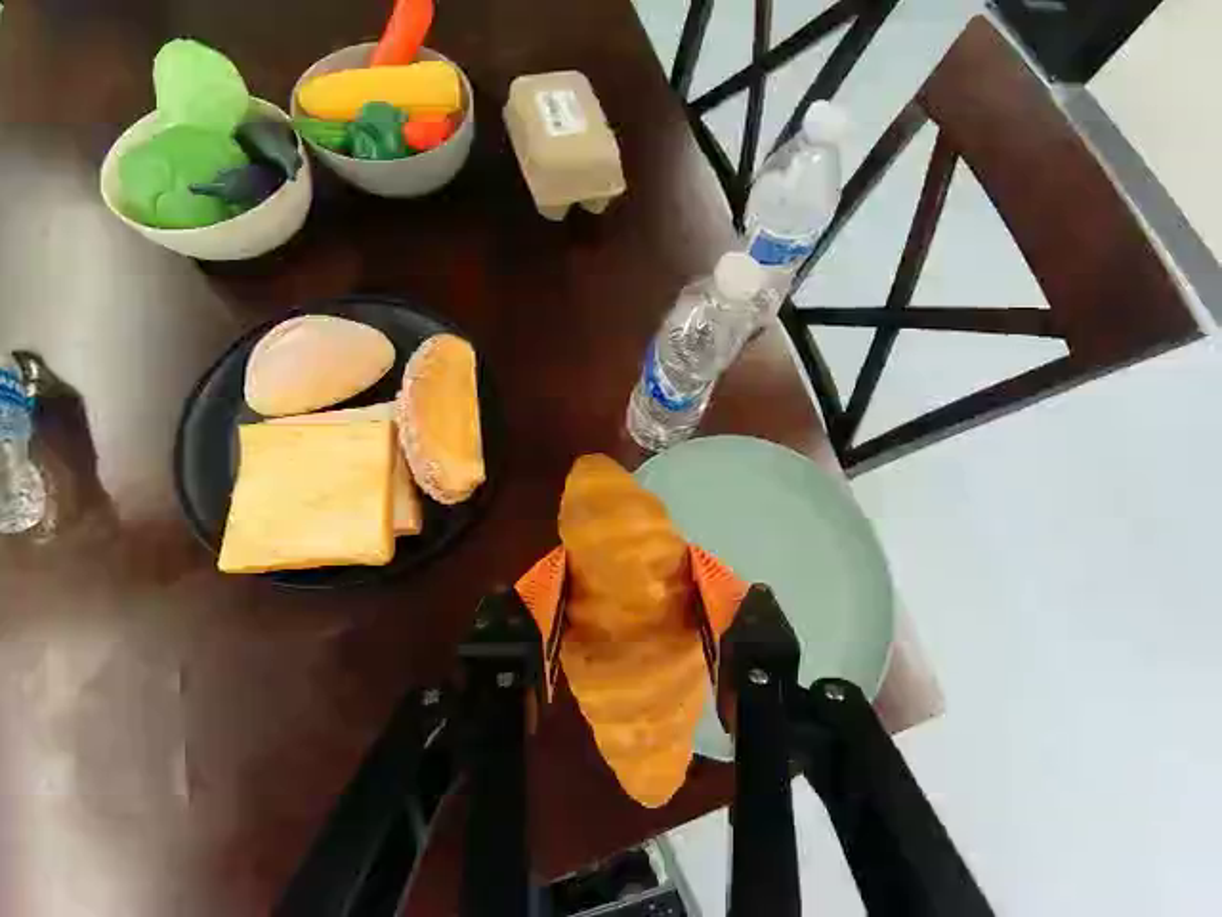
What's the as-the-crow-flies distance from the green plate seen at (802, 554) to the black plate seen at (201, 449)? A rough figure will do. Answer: about 20 inches
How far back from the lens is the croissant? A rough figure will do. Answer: about 7 inches
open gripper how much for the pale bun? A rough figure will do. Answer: about 3 inches
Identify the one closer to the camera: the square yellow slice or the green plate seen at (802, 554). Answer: the square yellow slice
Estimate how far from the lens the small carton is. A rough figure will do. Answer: about 17 inches
